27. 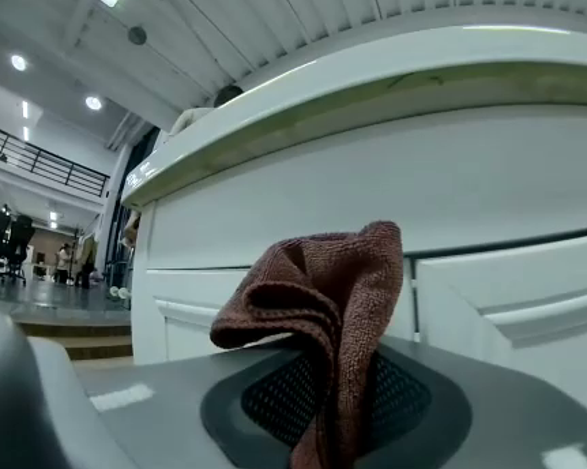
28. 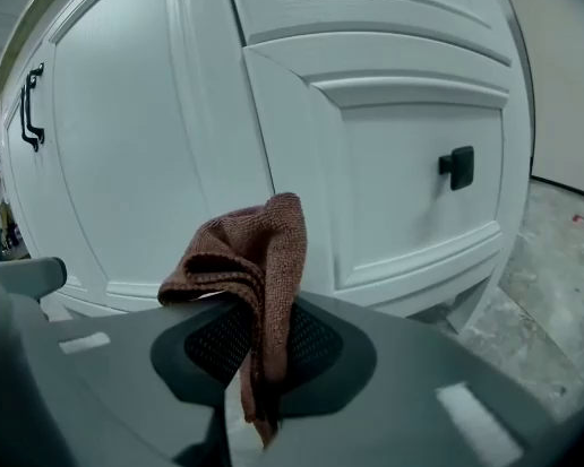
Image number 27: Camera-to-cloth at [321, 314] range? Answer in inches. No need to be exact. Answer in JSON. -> {"answer_in": 3}
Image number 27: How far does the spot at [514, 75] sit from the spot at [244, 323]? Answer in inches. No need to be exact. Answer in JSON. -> {"answer_in": 8}
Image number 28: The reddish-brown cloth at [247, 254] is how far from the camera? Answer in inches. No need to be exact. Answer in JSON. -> {"answer_in": 4}
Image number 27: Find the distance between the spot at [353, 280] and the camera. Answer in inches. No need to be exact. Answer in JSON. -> {"answer_in": 3}
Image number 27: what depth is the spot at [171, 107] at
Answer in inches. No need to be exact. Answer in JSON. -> {"answer_in": 104}
